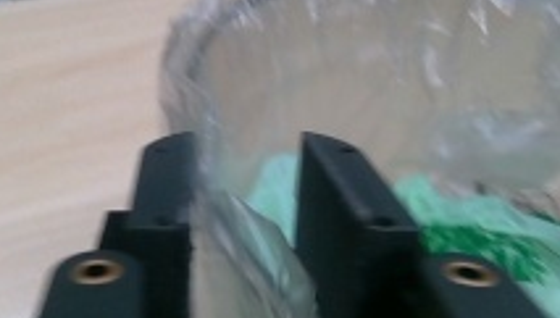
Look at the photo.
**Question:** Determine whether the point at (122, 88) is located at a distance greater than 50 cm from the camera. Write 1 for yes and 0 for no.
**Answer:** 0

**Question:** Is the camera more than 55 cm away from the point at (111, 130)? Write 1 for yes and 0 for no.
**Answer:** 0

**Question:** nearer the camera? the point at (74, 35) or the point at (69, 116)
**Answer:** the point at (69, 116)

